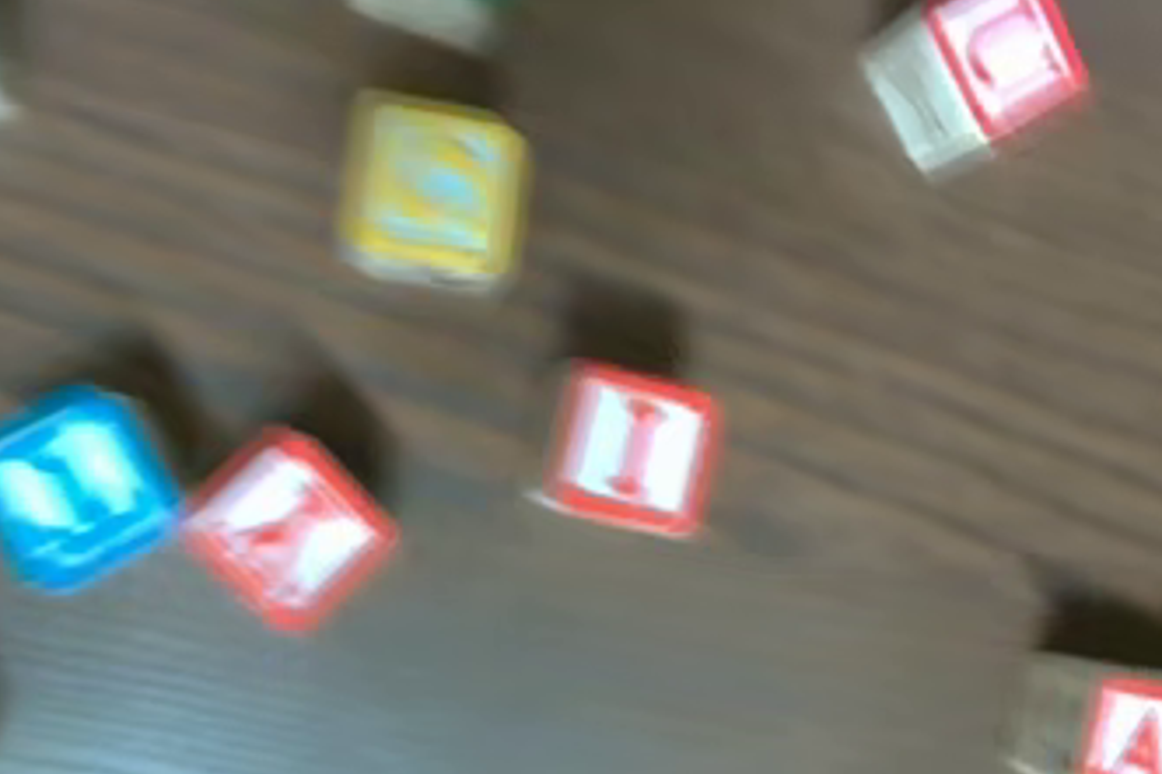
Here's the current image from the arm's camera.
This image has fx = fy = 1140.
Is it wrong to say the tilted red block seen at 281,527 isn't to the left of the blue block seen at 68,481? no
Does the right side of the frame lie nearer to the tilted red block seen at 281,527 than the left side does? no
Which way, leftward or rightward in the camera's view, must the blue block seen at 68,481 be slid to knock into the yellow block seen at 435,187? rightward
